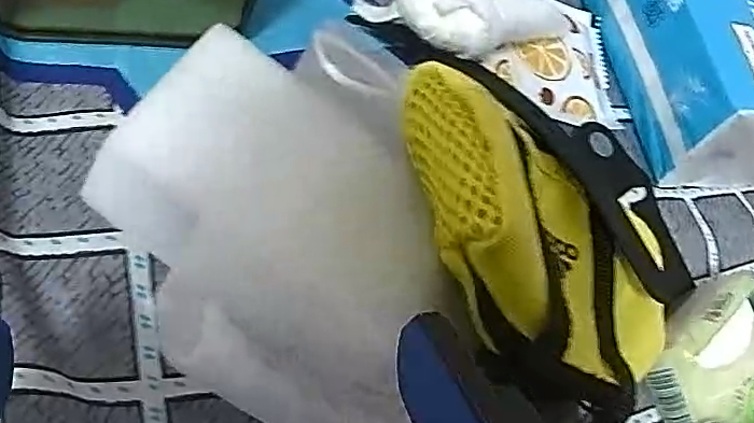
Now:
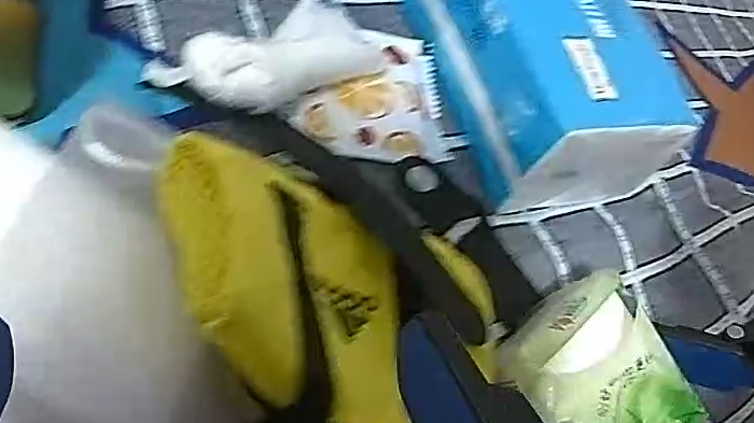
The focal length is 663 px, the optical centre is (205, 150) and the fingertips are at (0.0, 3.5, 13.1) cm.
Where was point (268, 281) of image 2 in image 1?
[522, 212]
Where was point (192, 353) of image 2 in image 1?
[424, 286]
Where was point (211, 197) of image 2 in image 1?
[467, 124]
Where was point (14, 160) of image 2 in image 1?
[249, 73]
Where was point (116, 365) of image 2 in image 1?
[342, 294]
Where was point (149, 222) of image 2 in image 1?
[385, 149]
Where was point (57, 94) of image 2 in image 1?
[258, 21]
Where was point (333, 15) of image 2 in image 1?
out of view
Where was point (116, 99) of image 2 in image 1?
[336, 28]
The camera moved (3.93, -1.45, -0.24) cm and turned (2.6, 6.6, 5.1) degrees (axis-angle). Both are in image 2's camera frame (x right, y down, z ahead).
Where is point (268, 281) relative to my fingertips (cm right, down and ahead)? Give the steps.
Same point in image 1: (522, 212)
Lens distortion: too large to triangulate
Estimated depth ≈ 13.8 cm
Right of the camera = (x − centre x) × depth ÷ focal length = (268 − 205) × 13.8 ÷ 663 = 1.3 cm
Down from the camera = (y − centre y) × depth ÷ focal length = (281 − 150) × 13.8 ÷ 663 = 2.7 cm
Offset = (right, down, depth) − fingertips = (1.3, 2.7, 13.8) − (0.0, 3.5, 13.1) = (1.3, -0.8, 0.7) cm
Between the fingers? maybe
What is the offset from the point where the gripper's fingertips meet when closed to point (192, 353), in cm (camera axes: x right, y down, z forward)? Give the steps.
Same point in image 1: (424, 286)
Lens distortion: too large to triangulate
Estimated depth ≈ 15.1 cm
Right of the camera ≈ -0.3 cm
Down from the camera ≈ 4.8 cm
Offset = (right, down, depth) − fingertips = (-0.3, 4.8, 15.1) − (0.0, 3.5, 13.1) = (-0.3, 1.3, 2.0) cm
Between the fingers? no
